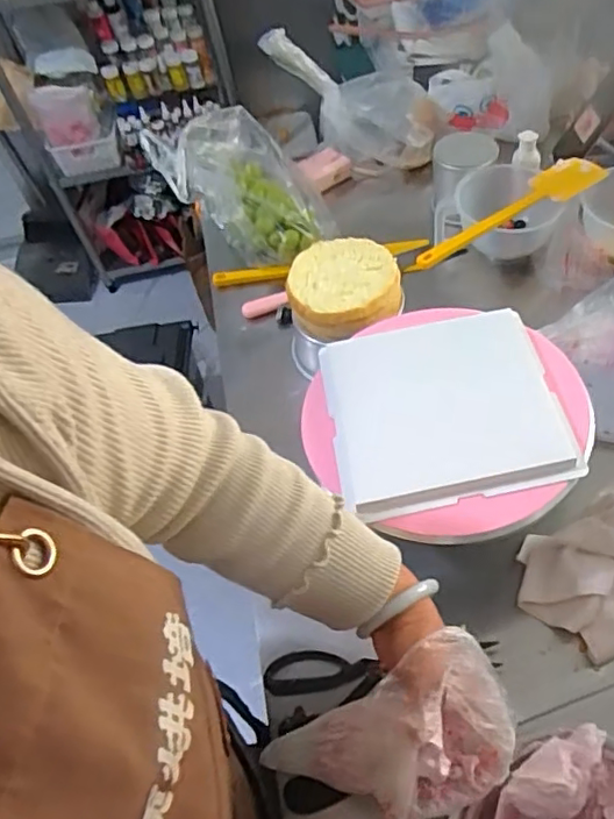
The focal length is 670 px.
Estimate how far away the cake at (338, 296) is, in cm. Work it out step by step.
Endpoints: (286, 291), (403, 291)
True span ≈ 14.7 cm
Apparent span = 403 - 286 = 117 px
Distance = focal length * true span / apparent span = 670 * 14.7 / 117 = 84.2 cm
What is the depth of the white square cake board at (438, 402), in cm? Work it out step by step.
Endpoints: (332, 450), (560, 402)
True span ≈ 24.1 cm
Apparent span = sqrt((560 - 332)^2 + (450 - 402)^2) = 233 px
Distance = focal length * true span / apparent span = 670 * 24.1 / 233 = 69.3 cm
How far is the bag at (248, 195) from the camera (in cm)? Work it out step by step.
Endpoints: (187, 123), (298, 254)
True span ≈ 26.5 cm
Apparent span = sqrt((298 - 187)^2 + (254 - 123)^2) = 172 px
Distance = focal length * true span / apparent span = 670 * 26.5 / 172 = 103.2 cm
